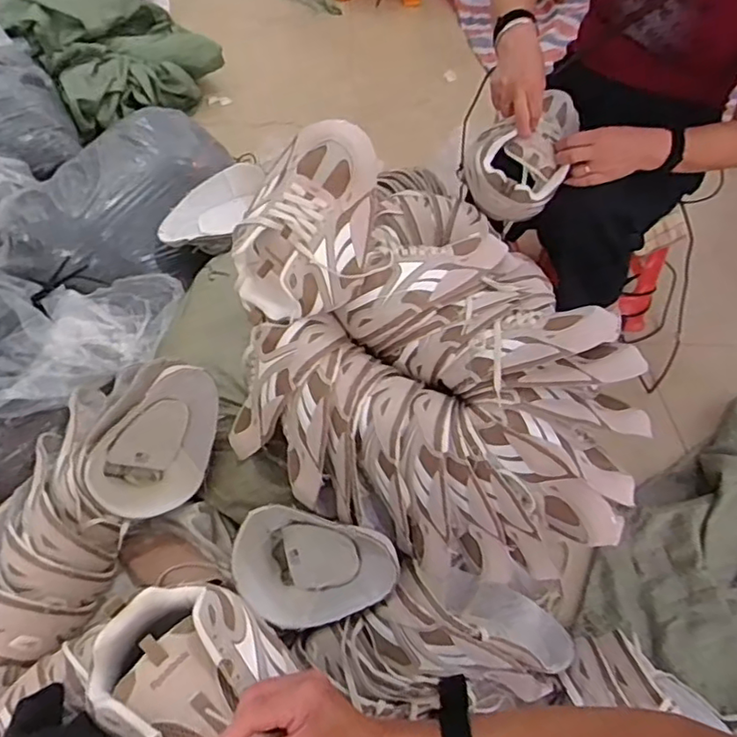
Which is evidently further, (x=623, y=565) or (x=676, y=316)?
(x=676, y=316)

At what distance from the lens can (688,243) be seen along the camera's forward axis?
1.140 meters

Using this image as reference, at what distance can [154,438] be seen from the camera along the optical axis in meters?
0.873

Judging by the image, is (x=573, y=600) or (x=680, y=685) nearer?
(x=680, y=685)

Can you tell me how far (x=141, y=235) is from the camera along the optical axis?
119.7 cm

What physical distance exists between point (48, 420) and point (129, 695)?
0.627 m

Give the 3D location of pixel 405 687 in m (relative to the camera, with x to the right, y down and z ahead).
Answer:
(0.044, 0.374, 0.693)

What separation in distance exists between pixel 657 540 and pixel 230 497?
68.2 centimetres

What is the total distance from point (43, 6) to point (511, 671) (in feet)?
6.052

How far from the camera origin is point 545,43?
2.367m

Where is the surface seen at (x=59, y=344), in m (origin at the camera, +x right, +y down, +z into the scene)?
(-0.517, -0.040, 0.988)

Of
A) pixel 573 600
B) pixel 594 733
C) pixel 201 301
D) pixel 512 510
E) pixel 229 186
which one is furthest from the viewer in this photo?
pixel 229 186

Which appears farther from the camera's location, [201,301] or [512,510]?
[201,301]

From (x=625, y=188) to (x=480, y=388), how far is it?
424 millimetres

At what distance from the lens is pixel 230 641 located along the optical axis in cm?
47.7

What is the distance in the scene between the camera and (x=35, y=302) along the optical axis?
106.2 cm

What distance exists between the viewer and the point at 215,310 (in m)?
1.044

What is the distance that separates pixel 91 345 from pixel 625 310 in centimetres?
104.7

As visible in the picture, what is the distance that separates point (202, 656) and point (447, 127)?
171.9cm

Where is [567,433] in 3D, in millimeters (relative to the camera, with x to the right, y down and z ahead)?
(239, 77, 708)

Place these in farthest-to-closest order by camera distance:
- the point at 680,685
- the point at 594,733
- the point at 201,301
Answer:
the point at 201,301
the point at 680,685
the point at 594,733

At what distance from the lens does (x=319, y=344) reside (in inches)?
28.94

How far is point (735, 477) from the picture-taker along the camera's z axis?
975 millimetres
